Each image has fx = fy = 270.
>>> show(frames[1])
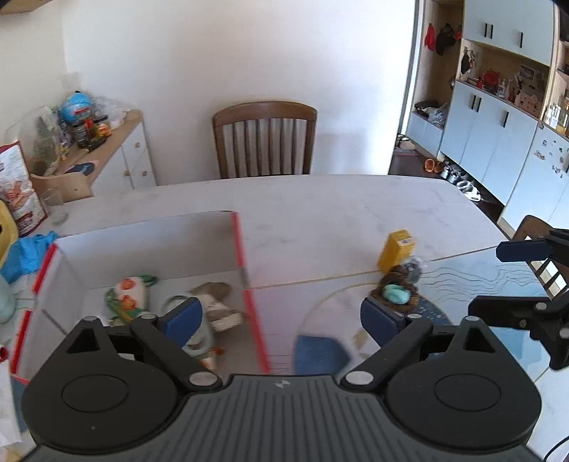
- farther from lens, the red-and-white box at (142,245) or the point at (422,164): the point at (422,164)
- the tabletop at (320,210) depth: 515 millimetres
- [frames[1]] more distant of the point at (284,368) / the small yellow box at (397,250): the small yellow box at (397,250)
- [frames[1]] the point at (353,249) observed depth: 440 millimetres
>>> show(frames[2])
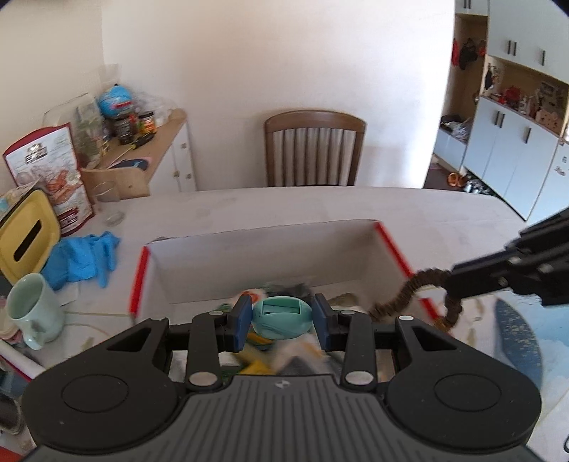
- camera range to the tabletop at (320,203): 537 millimetres
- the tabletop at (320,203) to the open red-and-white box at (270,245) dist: 257 millimetres
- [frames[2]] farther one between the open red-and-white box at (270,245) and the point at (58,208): the point at (58,208)
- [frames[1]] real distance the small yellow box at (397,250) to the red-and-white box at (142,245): 354 millimetres
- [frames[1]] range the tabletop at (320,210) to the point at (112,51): 1101 millimetres
